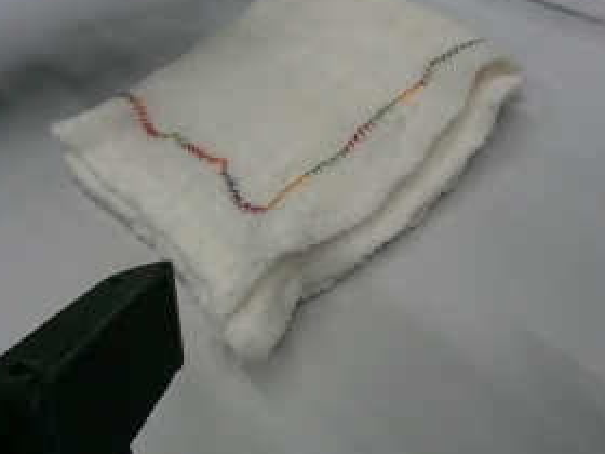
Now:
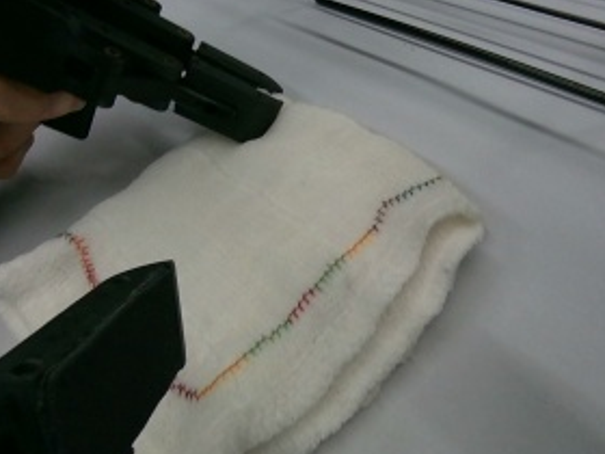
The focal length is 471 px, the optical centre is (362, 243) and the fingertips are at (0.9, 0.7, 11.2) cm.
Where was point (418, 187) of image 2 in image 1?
[461, 46]
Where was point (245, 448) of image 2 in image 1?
[310, 243]
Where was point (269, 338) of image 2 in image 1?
[327, 163]
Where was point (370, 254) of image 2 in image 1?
[419, 100]
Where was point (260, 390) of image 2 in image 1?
[322, 199]
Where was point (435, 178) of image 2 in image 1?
[477, 39]
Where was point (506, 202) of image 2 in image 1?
[541, 70]
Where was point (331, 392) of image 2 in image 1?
[385, 207]
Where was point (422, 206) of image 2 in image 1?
[467, 61]
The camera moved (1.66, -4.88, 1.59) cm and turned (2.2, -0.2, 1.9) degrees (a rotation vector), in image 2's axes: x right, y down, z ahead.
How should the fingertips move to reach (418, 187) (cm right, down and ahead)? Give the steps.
Match in image 1: (461, 46)
Lens distortion: small
With the camera's turn undone = (461, 46) rotated by (-2.2, 0.2, -1.9) degrees = (455, 64)
Shift in y = 64 - 187 = -123 px
Pixels from centre = 64 - 243 = -179 px
Depth = (focal length * move down - pixels from centre * move ahead) / shift = (471 * (-4.88) - (-179) * 1.59) / (-123) = (-2298.48 - (-284.61)) / (-123) = -2013.87 / (-123) = 16.4 cm
Right of the camera = (x - centre x) * depth / focal length = (418 - 362) * 16.4 / 471 = 1.9 cm
Down from the camera = (y - centre y) * depth / focal length = (187 - 243) * 16.4 / 471 = -1.9 cm
From the fingertips = (right, down, depth) - fingertips = (1.9, -1.9, 16.4) - (0.9, 0.7, 11.2) = (1.0, -2.6, 5.2) cm
If I closed now, would that point be between the fingertips? no
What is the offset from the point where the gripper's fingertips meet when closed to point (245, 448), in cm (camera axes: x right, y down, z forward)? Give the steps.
Match in image 1: (310, 243)
Lens distortion: small
With the camera's turn undone = (310, 243) rotated by (-2.2, 0.2, -1.9) degrees = (312, 263)
Shift in y = 263 - 448 = -185 px
Pixels from centre = 263 - 243 = 20 px
Depth = (focal length * move down - pixels from centre * move ahead) / shift = (471 * (-4.88) - 20 * 1.59) / (-185) = (-2298.48 - 31.8) / (-185) = -2330.28 / (-185) = 12.6 cm
Right of the camera = (x - centre x) * depth / focal length = (245 - 362) * 12.6 / 471 = -3.1 cm
Down from the camera = (y - centre y) * depth / focal length = (448 - 243) * 12.6 / 471 = 5.5 cm
From the fingertips = (right, down, depth) - fingertips = (-3.1, 5.5, 12.6) - (0.9, 0.7, 11.2) = (-4.0, 4.8, 1.4) cm
If I closed now, would that point be between the fingertips? no
